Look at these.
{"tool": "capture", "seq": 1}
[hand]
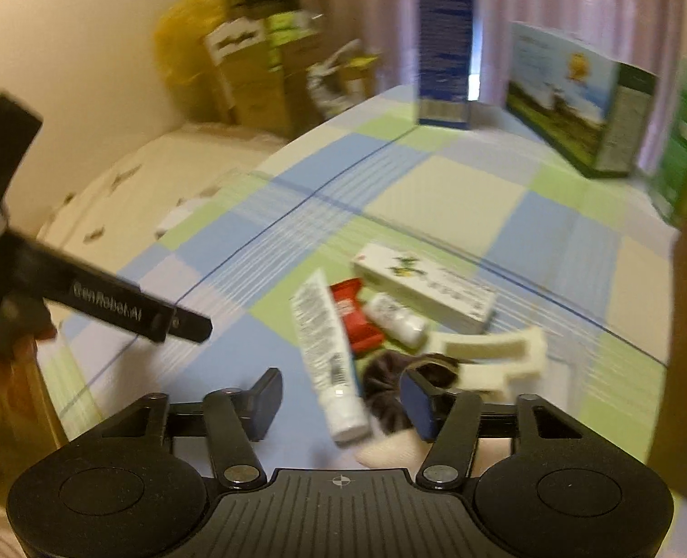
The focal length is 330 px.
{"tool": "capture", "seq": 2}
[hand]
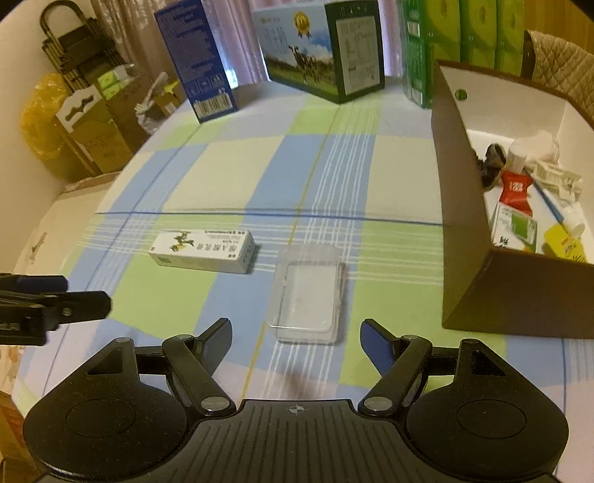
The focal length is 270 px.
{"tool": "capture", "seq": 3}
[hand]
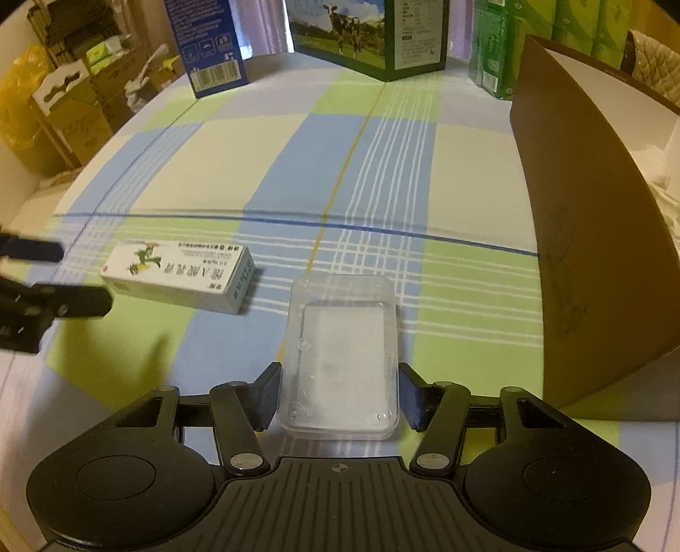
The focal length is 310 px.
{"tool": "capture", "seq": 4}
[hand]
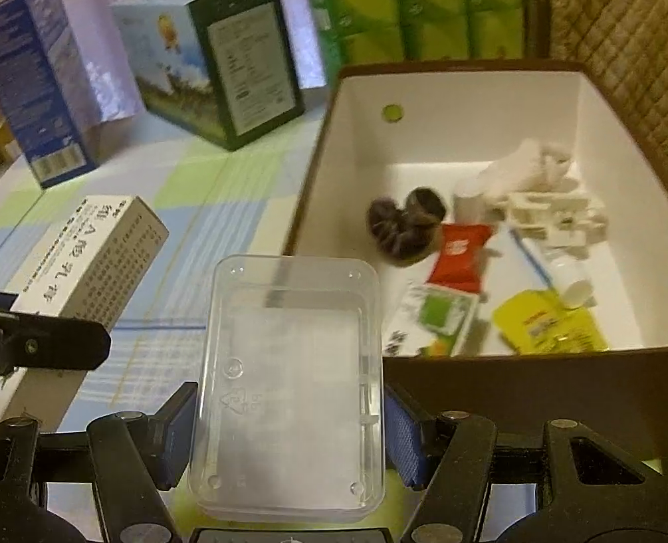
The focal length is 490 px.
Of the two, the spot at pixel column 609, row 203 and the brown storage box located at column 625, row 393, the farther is the spot at pixel column 609, row 203.
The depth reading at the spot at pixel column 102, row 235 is 18.3cm.
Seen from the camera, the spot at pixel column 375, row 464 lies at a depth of 11.9cm.
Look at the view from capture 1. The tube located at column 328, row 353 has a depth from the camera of 23.9cm.
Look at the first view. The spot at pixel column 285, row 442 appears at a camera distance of 21.8cm.
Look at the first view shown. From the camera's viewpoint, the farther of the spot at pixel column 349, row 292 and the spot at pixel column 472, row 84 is the spot at pixel column 472, row 84.
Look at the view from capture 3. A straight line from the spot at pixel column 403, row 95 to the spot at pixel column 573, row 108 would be 25.7cm long.
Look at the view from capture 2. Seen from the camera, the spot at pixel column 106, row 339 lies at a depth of 26.9cm.
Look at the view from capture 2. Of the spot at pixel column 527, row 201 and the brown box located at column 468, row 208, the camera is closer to the brown box located at column 468, row 208.
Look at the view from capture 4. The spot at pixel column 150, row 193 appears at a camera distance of 57.2cm.
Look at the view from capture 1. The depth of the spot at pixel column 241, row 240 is 36.9cm.
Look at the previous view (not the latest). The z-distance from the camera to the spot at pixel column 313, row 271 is 21.3cm.
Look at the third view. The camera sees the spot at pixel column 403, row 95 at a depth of 34.3cm.
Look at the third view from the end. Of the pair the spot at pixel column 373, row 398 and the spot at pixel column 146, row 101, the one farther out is the spot at pixel column 146, row 101.
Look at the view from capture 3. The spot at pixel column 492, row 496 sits 4.4cm from the camera.
